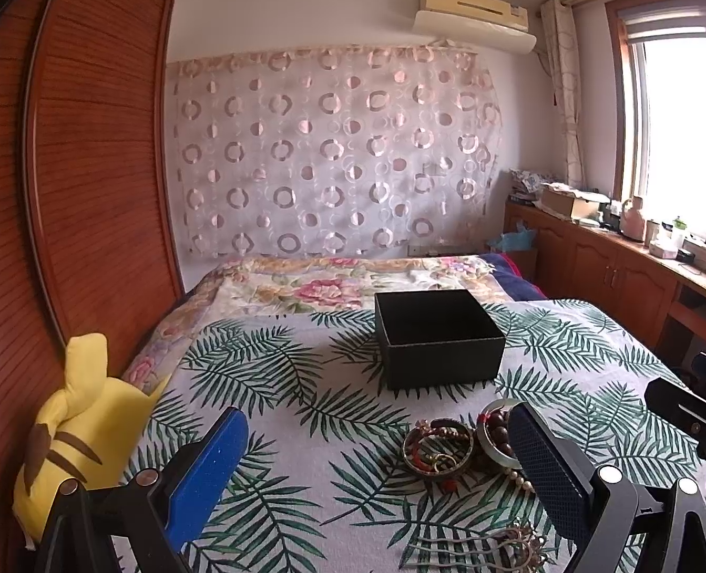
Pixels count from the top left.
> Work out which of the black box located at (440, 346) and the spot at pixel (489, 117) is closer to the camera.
black box located at (440, 346)
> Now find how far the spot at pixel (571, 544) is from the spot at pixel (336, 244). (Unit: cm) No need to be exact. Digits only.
218
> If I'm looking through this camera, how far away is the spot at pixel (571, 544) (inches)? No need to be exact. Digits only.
5
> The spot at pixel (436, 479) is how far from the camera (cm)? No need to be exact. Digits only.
22
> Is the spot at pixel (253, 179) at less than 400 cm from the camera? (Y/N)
Y
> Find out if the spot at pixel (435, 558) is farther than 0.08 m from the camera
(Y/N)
Y
